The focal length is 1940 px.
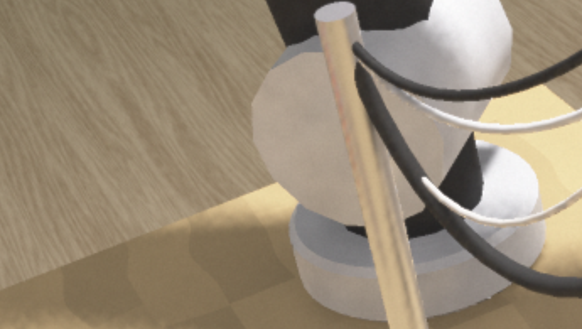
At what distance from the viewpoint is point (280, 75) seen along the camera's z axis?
972 millimetres

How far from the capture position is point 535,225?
1.032 metres

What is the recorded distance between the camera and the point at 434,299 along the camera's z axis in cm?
100.7

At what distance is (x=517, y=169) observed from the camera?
1058 millimetres

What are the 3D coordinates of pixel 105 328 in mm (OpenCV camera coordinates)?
(-104, 91, 1079)

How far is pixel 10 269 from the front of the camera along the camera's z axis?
9.712 feet

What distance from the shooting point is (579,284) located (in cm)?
72.1

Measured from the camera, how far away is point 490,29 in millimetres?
1019

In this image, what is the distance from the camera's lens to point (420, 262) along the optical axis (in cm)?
100.1

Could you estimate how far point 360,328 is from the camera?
1.024m
